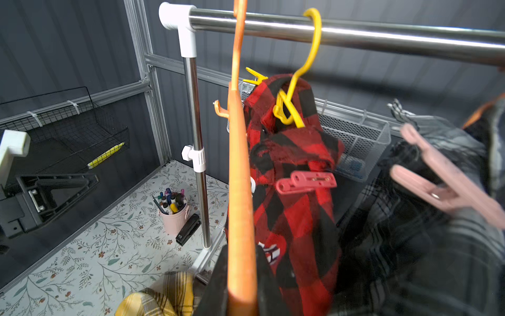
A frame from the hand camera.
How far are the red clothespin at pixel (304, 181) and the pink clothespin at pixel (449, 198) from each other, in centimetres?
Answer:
9.5 cm
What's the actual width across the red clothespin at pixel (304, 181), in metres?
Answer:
0.018 m
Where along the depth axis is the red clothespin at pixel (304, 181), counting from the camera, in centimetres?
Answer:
16.4 cm
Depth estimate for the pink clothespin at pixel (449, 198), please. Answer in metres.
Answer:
0.120 m
